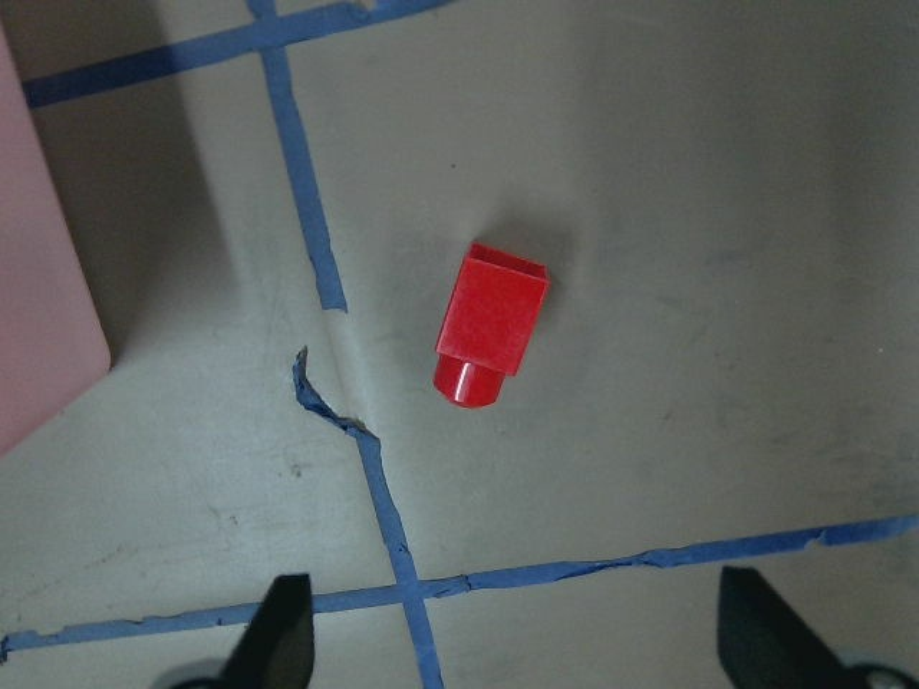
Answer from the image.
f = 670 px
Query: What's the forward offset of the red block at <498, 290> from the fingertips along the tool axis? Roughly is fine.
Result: Something like 8 cm.
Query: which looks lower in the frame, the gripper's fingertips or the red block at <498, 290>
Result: The gripper's fingertips are lower in the frame.
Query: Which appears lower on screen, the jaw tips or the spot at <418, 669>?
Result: The spot at <418, 669> is lower in the photo.
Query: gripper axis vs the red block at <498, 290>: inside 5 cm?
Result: nope
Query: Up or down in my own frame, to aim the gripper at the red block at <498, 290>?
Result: Move up.
